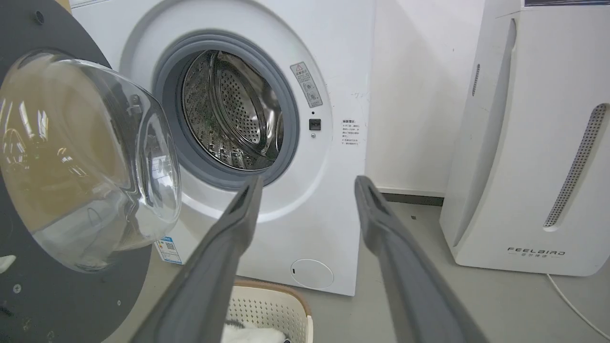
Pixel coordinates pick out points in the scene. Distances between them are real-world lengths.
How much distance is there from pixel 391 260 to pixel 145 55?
59.5 cm

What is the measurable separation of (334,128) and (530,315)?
2.248 feet

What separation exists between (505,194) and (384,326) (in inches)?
17.01

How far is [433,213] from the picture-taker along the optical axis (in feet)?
3.091

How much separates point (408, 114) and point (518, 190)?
1.402 ft

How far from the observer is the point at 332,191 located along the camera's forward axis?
0.479 metres

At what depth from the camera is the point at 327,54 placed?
372mm

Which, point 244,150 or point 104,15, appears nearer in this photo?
point 104,15

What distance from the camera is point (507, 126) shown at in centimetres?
48.7

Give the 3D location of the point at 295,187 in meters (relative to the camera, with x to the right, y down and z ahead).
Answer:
(-0.021, 0.038, 0.516)

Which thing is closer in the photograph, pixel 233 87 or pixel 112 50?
pixel 112 50

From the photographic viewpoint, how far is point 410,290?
0.063 metres

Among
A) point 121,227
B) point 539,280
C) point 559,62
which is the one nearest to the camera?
point 121,227

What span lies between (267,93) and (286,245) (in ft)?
1.718

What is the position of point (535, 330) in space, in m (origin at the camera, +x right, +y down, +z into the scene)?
(0.546, 0.381, 0.517)

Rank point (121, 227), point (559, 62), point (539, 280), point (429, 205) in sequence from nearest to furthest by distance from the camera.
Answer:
1. point (121, 227)
2. point (559, 62)
3. point (539, 280)
4. point (429, 205)

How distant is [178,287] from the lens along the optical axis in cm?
5.9

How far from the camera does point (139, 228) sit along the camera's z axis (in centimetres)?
31.1

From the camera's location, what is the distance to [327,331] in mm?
558

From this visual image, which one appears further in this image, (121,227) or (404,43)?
(404,43)

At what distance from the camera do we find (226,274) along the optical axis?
6.9cm

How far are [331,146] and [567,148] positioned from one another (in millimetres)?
507

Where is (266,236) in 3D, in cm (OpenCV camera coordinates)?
(-9.6, 16.4, 57.8)
